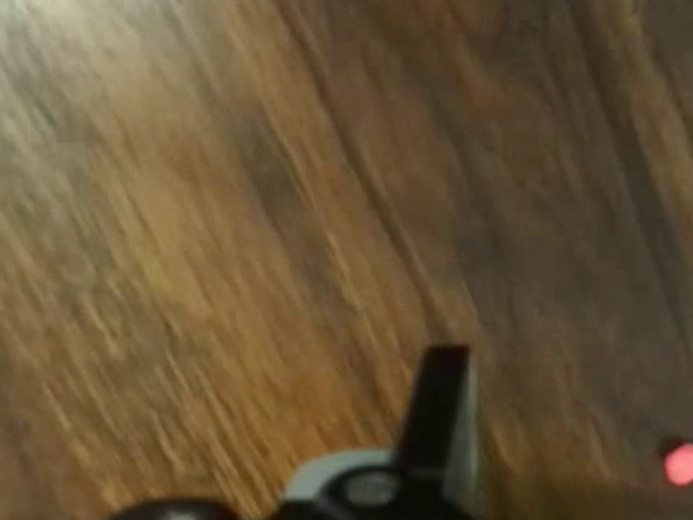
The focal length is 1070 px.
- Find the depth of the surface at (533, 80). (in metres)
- 0.223 m
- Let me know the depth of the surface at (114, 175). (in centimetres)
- 23.0 cm
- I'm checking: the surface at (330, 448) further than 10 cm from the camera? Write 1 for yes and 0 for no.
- 1
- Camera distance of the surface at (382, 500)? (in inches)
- 4.5 in
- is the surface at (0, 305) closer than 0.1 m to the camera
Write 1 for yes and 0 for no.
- 0
